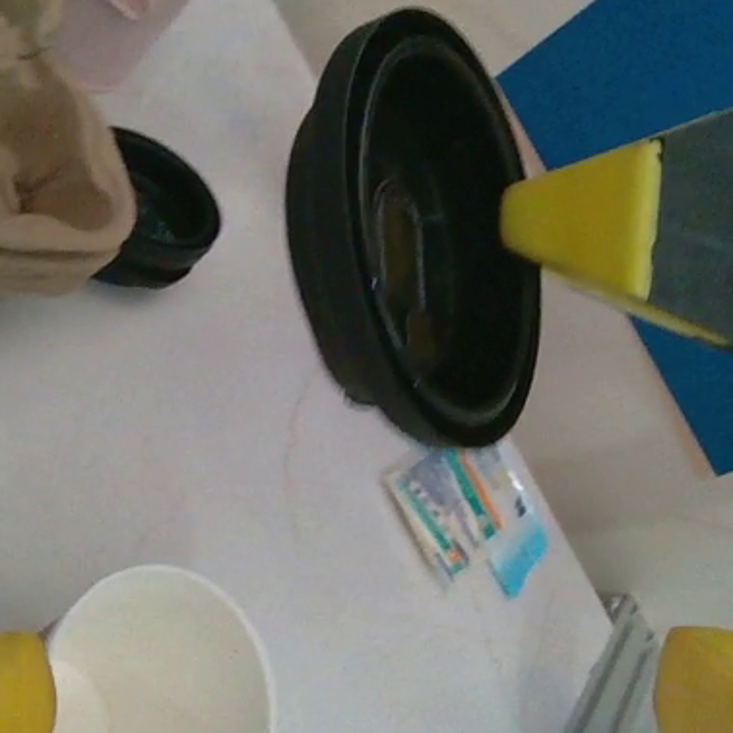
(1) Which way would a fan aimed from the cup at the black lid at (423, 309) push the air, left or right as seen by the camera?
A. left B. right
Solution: B
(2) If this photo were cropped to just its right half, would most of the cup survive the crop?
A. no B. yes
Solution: A
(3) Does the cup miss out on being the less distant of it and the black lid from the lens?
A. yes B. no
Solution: A
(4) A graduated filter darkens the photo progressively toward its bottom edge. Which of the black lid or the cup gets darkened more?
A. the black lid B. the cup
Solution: B
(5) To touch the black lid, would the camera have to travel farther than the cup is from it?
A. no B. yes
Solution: A
